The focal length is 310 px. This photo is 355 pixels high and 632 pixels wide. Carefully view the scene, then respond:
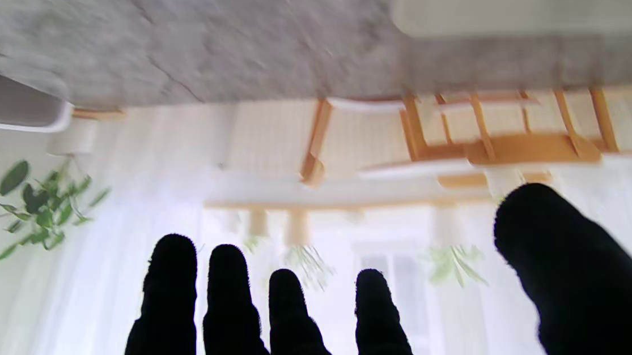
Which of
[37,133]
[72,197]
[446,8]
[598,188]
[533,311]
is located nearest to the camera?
[446,8]

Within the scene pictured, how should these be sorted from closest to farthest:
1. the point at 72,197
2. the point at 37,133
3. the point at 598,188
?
1. the point at 598,188
2. the point at 72,197
3. the point at 37,133

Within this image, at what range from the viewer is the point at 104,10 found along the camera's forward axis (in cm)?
29.3

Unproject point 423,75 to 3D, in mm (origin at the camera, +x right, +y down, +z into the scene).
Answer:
(147, -139, 422)

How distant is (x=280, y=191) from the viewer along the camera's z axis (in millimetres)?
460

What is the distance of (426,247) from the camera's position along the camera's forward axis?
1.319 feet

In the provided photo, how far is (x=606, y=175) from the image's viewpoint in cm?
40.1

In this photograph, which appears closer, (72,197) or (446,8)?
(446,8)

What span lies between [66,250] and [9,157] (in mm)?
194

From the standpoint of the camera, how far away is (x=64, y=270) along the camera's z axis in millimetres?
426

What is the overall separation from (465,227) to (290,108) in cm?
31.4

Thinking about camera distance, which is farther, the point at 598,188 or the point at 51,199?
the point at 51,199

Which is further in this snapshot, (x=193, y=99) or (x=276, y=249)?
(x=193, y=99)

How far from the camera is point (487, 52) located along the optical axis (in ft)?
1.176

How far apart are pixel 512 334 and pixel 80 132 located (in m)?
0.691

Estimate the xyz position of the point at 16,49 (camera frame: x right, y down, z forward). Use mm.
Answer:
(-338, -145, 358)

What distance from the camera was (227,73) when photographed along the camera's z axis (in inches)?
16.43

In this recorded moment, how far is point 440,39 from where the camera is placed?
0.332 meters

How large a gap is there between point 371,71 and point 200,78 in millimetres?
233

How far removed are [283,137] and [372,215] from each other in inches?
7.15

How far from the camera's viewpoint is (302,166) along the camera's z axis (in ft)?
1.550

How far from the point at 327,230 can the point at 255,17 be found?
0.279 meters

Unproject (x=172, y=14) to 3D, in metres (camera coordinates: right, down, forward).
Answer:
(-0.134, -0.153, 0.297)
